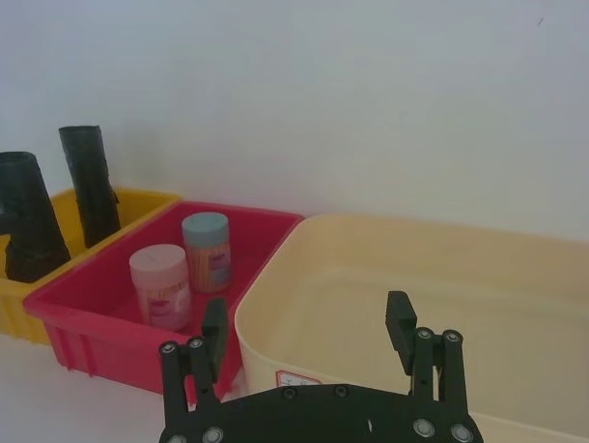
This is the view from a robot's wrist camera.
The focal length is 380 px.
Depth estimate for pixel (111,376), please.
approx. 313 mm
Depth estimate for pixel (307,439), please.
approx. 99 mm
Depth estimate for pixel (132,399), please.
approx. 301 mm
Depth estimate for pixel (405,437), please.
approx. 97 mm
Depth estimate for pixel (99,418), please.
approx. 286 mm
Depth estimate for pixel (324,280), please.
approx. 445 mm
